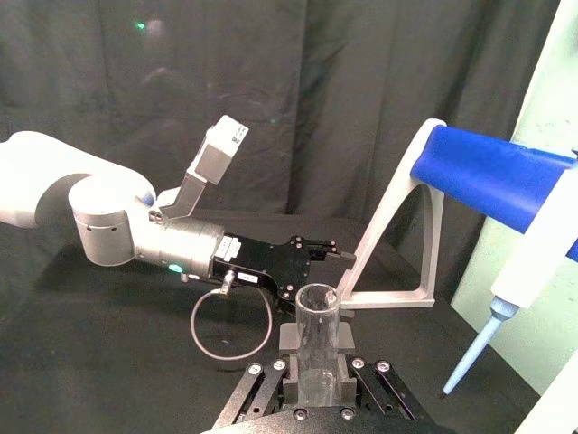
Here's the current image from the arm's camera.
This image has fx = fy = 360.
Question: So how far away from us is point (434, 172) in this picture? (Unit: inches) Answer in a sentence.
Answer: The distance between the lens and point (434, 172) is 16.5in.

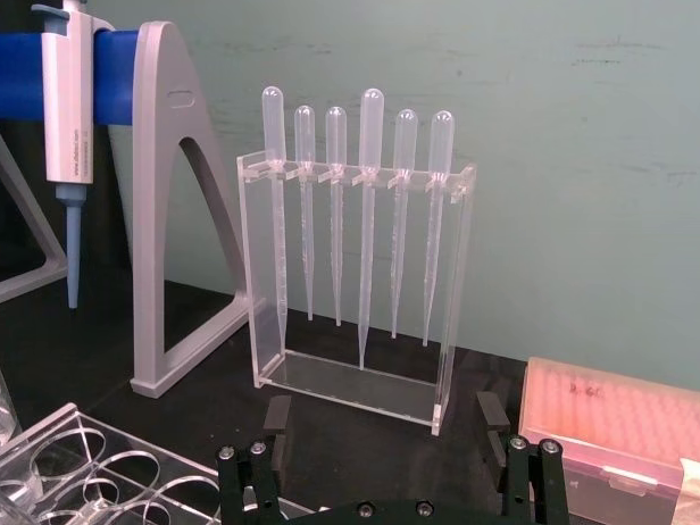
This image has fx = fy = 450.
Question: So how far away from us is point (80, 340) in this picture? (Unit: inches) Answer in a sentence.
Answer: The distance between the lens and point (80, 340) is 18.0in.

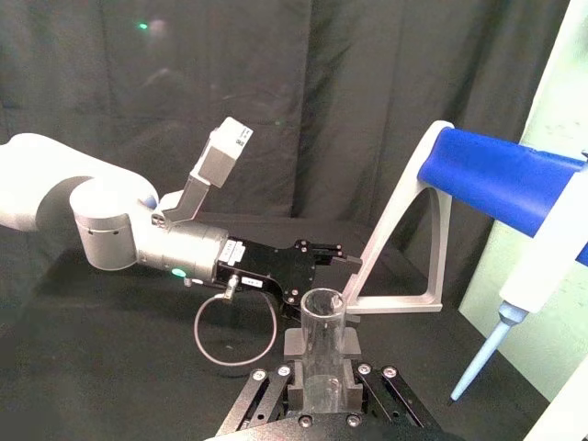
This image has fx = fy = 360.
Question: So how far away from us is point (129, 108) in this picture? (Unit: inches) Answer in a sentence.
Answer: The distance between the lens and point (129, 108) is 28.9in.

